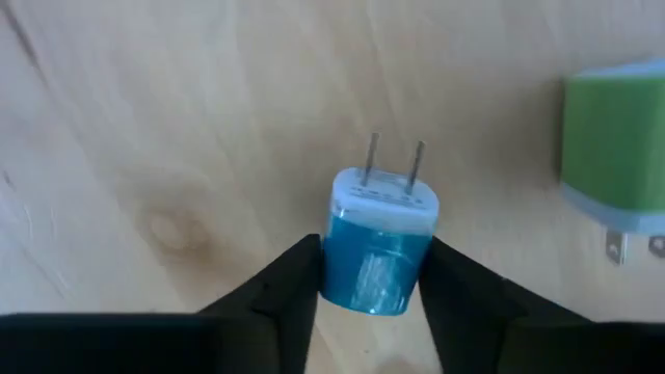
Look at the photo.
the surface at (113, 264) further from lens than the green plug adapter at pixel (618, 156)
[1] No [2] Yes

[2]

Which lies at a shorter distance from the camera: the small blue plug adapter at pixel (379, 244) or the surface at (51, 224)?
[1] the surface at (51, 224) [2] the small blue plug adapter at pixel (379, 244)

[2]

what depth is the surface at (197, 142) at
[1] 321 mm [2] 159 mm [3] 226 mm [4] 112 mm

[4]

